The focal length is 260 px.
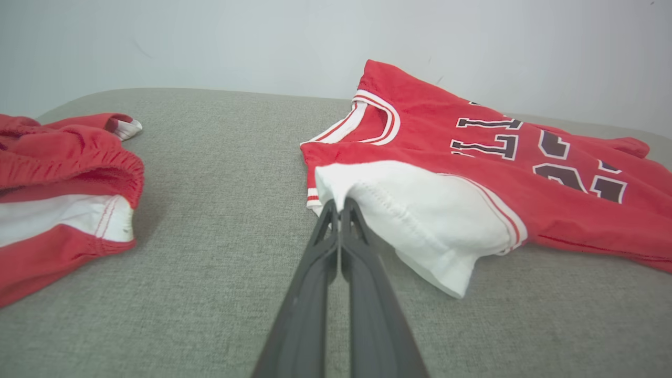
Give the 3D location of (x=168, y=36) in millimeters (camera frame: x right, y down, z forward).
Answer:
(-316, -308, 457)

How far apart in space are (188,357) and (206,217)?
8.8 cm

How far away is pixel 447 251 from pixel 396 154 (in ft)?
0.388

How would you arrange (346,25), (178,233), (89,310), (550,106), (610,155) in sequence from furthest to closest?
(550,106) > (346,25) > (610,155) > (178,233) > (89,310)

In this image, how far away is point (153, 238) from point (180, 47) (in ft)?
1.564

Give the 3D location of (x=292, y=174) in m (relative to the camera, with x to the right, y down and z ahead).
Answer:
(-0.038, -0.023, 0.216)

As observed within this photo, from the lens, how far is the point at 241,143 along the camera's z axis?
0.810ft

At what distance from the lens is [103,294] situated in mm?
137

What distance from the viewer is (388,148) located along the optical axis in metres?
0.239

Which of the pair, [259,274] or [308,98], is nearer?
[259,274]

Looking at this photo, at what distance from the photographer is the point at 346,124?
0.945 ft

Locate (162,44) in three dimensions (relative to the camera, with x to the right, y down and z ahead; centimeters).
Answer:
(-33.2, -29.7, 46.5)

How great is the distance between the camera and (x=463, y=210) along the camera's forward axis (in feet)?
0.454

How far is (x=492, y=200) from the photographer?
0.517 ft

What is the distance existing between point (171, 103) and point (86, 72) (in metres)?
0.378

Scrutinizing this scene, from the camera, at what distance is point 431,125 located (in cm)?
28.1

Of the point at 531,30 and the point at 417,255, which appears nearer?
the point at 417,255

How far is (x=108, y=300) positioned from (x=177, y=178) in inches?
3.94

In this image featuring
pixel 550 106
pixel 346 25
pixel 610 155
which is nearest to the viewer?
pixel 610 155

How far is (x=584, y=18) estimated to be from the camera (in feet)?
1.488

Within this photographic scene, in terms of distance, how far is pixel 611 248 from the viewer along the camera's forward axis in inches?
7.12

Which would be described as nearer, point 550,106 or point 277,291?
point 277,291

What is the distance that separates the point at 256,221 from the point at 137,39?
20.96 inches
